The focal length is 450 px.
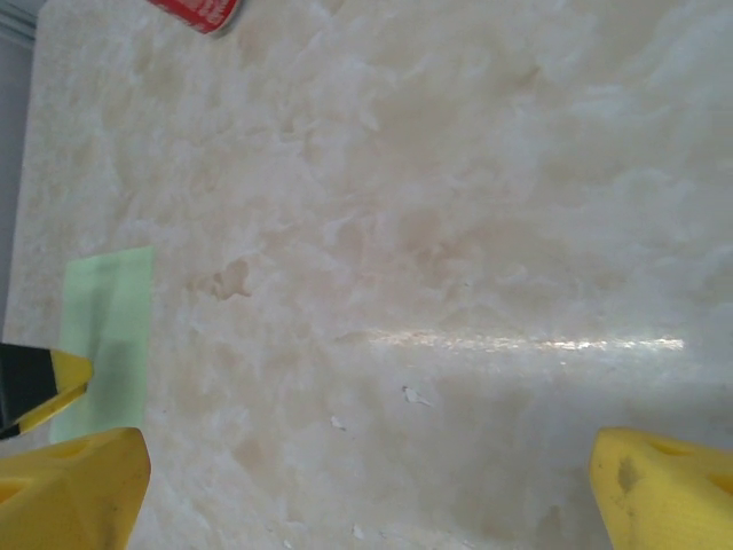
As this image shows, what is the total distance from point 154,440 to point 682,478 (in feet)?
1.222

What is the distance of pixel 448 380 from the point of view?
0.207 m

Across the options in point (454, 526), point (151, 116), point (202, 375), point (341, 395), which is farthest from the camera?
point (151, 116)

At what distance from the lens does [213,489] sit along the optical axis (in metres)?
0.303

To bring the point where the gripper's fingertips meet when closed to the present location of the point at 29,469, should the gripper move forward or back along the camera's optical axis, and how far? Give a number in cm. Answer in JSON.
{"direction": "back", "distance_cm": 2.1}

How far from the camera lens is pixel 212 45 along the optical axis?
0.359 m

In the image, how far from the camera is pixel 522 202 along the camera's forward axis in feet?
0.635

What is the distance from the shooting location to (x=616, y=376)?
0.543 ft

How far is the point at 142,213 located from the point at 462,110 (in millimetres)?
312

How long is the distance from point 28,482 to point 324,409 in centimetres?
18.8

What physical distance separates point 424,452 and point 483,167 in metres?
0.135

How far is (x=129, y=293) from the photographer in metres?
0.404

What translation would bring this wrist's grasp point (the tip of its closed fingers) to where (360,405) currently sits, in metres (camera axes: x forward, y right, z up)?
(0.142, -0.004, -0.030)

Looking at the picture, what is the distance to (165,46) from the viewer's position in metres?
0.409

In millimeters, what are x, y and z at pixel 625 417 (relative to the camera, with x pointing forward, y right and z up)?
(162, 94, -50)

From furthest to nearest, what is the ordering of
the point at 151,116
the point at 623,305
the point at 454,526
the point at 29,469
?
the point at 151,116 > the point at 454,526 > the point at 623,305 > the point at 29,469

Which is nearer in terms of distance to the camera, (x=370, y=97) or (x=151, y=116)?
(x=370, y=97)

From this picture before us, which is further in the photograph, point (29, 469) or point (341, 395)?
point (341, 395)

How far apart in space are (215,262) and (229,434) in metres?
0.120

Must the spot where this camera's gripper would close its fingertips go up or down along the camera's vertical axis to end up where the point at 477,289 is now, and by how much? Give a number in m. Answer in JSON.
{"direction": "up", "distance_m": 0.031}

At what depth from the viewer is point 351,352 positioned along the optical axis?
24.3 cm

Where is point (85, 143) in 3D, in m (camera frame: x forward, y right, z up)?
(0.506, -0.320, 0.155)

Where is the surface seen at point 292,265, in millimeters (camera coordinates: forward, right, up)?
(277, -45, 9)

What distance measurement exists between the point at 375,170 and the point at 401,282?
2.54 inches

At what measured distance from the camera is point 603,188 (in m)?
0.175

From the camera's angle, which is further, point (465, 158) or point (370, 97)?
point (370, 97)

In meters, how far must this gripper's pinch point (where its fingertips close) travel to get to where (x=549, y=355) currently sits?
0.114
